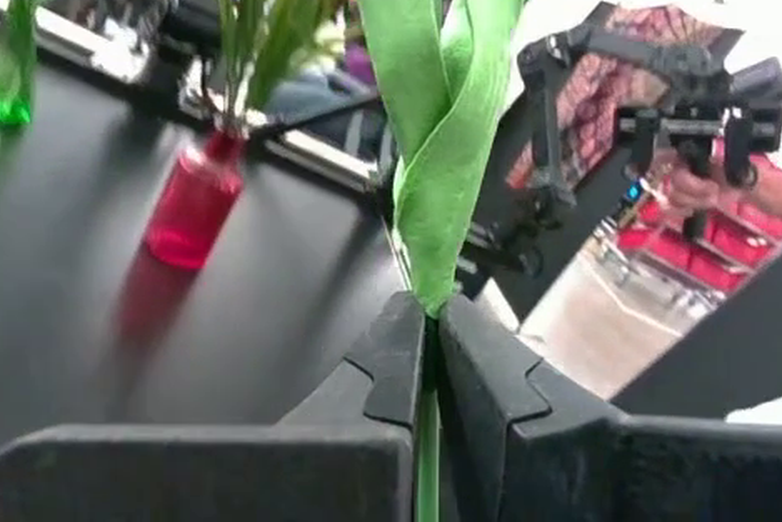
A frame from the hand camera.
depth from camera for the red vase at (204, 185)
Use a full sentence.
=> Seen from the camera, the red vase at (204, 185) lies at a depth of 0.437 metres.
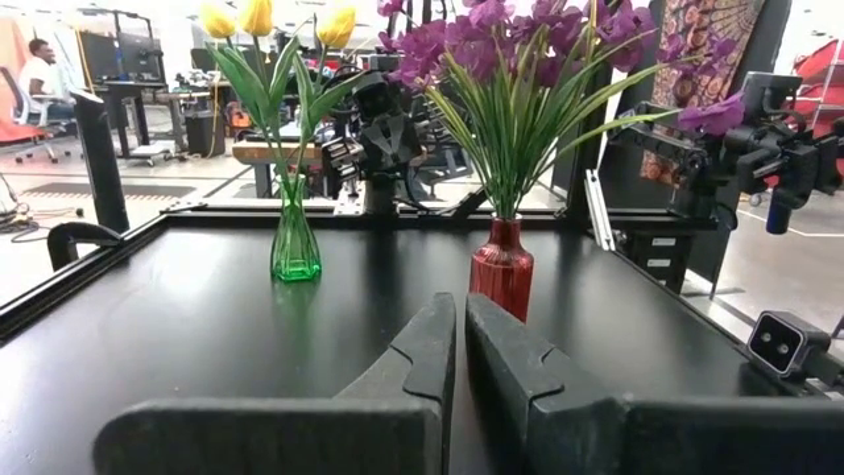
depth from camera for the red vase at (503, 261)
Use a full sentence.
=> Seen from the camera, the red vase at (503, 261) lies at a depth of 0.397 metres.
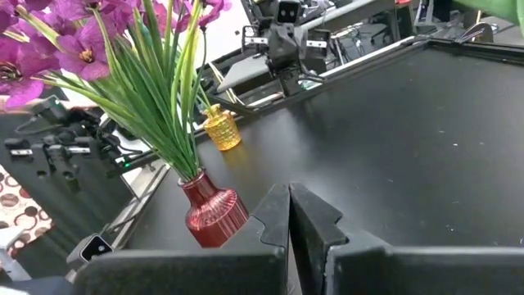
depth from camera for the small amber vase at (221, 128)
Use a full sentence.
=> Seen from the camera, the small amber vase at (221, 128) lies at a depth of 0.625 metres.
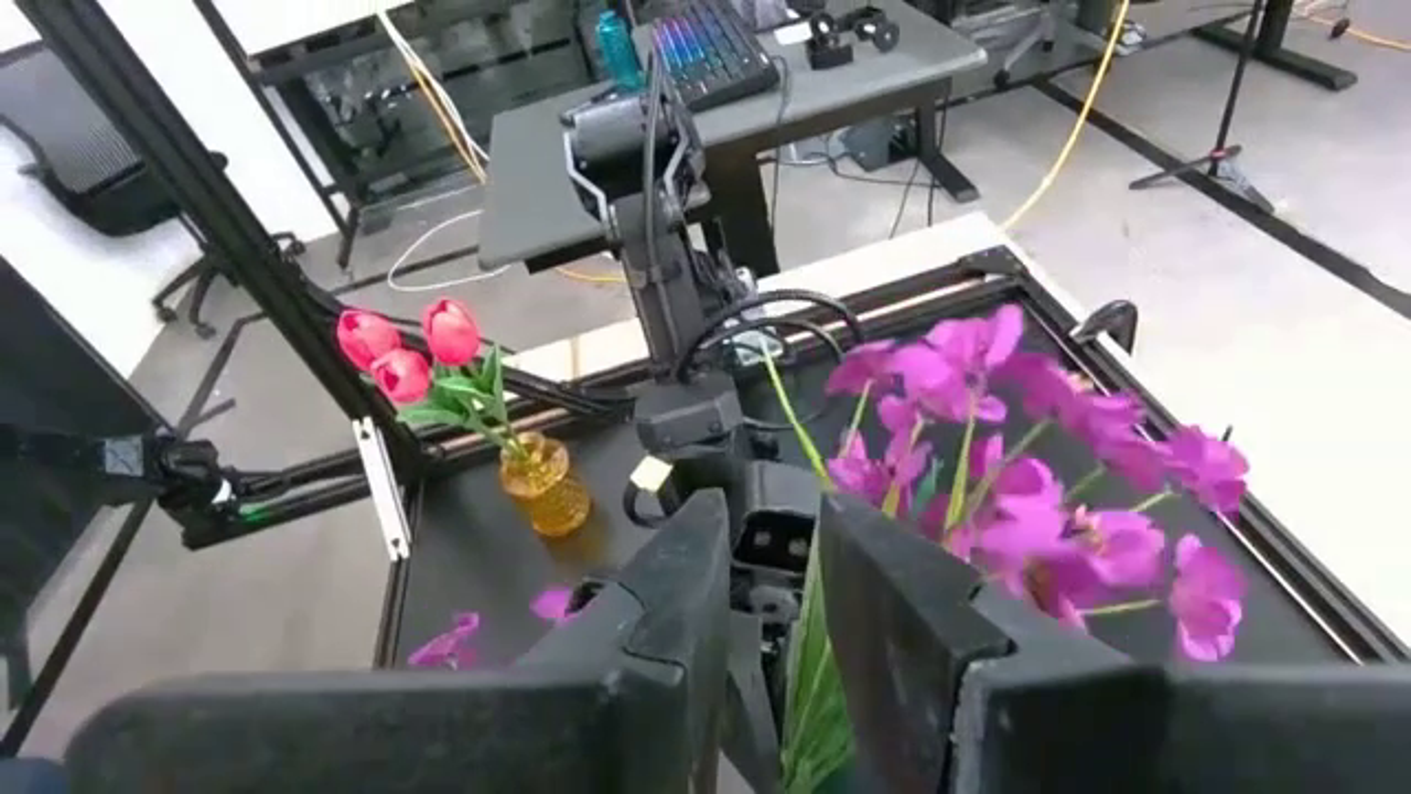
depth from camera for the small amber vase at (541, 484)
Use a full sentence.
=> Seen from the camera, the small amber vase at (541, 484) lies at a depth of 0.684 metres.
